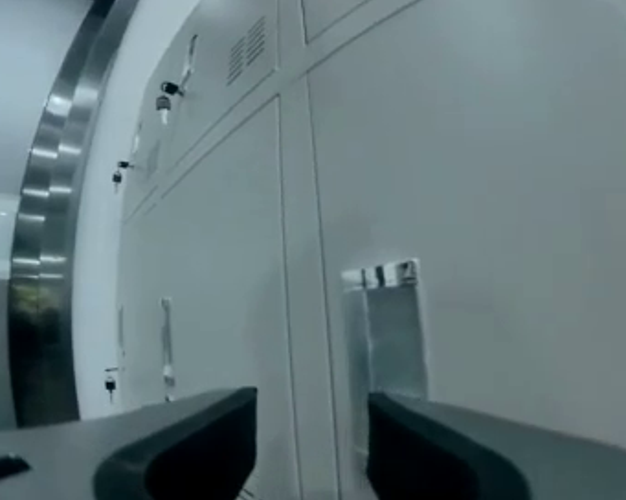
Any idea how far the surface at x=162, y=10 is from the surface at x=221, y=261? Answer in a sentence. The real-world distance between the surface at x=162, y=10 and the surface at x=221, y=261 is approximately 114.7 cm.
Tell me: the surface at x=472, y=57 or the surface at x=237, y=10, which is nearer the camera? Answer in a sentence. Between the surface at x=472, y=57 and the surface at x=237, y=10, the one more in the foreground is the surface at x=472, y=57.
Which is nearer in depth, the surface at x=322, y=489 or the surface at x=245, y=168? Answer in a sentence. In this photo, of the surface at x=322, y=489 and the surface at x=245, y=168, the one closer to the camera is the surface at x=322, y=489.
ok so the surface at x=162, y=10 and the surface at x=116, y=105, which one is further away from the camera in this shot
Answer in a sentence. Seen from the camera, of the surface at x=162, y=10 and the surface at x=116, y=105 the further one is the surface at x=162, y=10.
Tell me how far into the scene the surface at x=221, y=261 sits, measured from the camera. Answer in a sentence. Measured from the camera, the surface at x=221, y=261 is 23.2 cm away.
